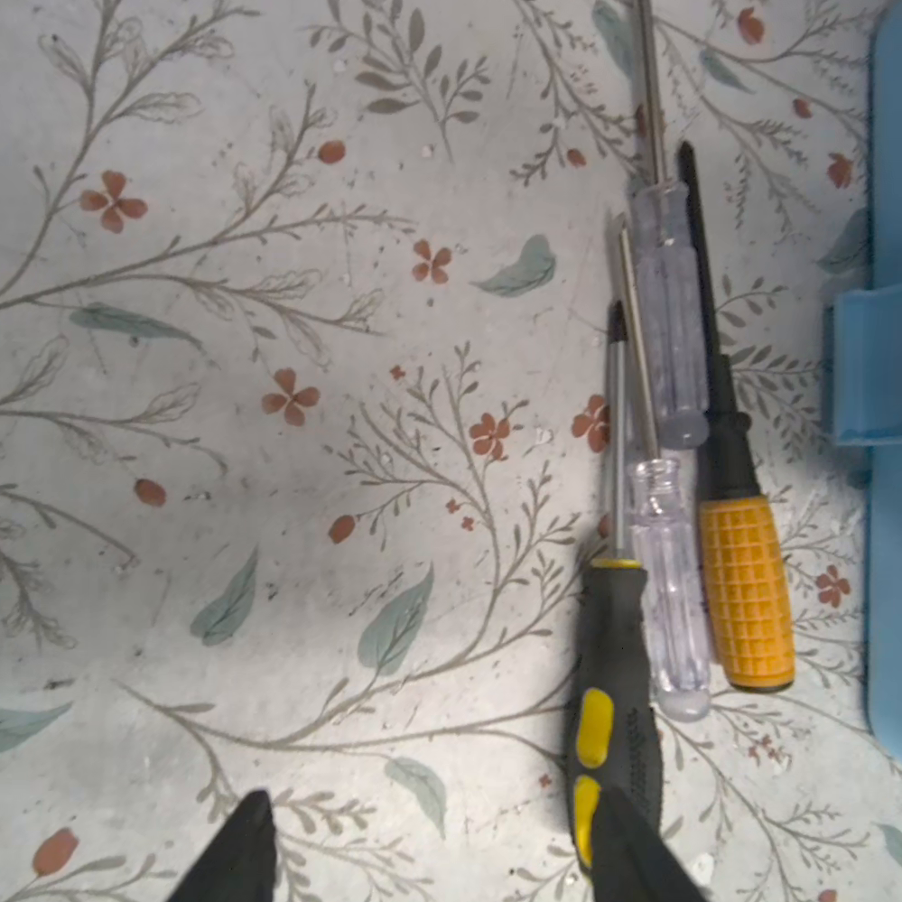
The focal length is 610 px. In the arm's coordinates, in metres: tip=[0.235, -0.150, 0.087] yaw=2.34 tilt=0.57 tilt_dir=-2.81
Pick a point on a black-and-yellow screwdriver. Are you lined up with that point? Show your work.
Black-and-yellow screwdriver: at (614, 764)
Going straight down, the gripper lands at: (351, 688)
Gap right in the picture: about 0.067 m
Gap up in the picture: about -0.017 m
Picture right, in the arm's axes = (cos(yaw), sin(yaw)) = (cos(2.34), sin(2.34)) = (-0.696, 0.718)
Picture up, in the arm's axes = (-sin(yaw), cos(yaw)) = (-0.718, -0.696)
Move = gap right * picture right + gap up * picture up = 0.067 * (-0.696, 0.718) + (-0.017) * (-0.718, -0.696) = (-0.034, 0.060) m
Goal = tip + move = (0.235, -0.150) + (-0.034, 0.060) = (0.201, -0.090) m
Distance to move = sqrt((-0.034)^2 + 0.060^2) = 0.069 m
Lined up (within 0.02 m)? 0.069 >= 0.02, so no
